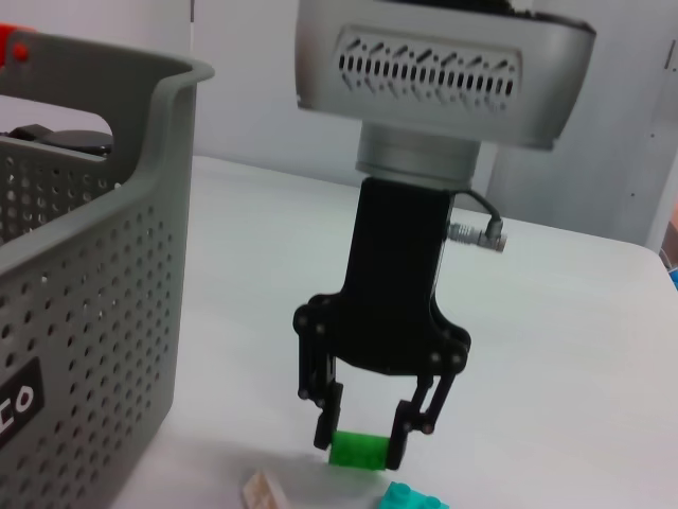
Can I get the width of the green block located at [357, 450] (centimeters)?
Around 1.7 centimeters
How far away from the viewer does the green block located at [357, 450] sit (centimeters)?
Around 34.2 centimeters
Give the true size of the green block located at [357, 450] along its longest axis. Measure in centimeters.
Around 2.9 centimeters
